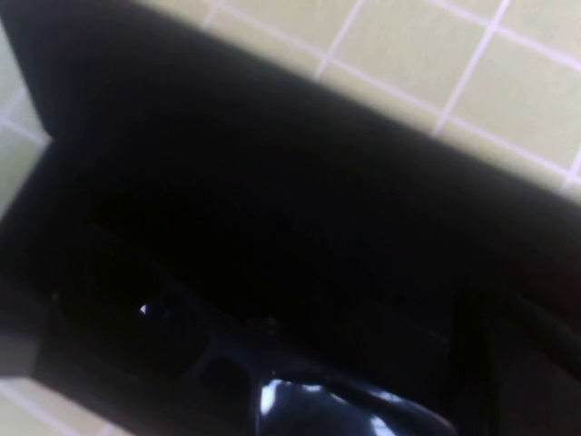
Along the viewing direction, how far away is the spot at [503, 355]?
9 centimeters or so.
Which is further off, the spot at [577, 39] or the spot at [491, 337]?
the spot at [577, 39]
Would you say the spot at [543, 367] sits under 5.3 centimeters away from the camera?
Nope.
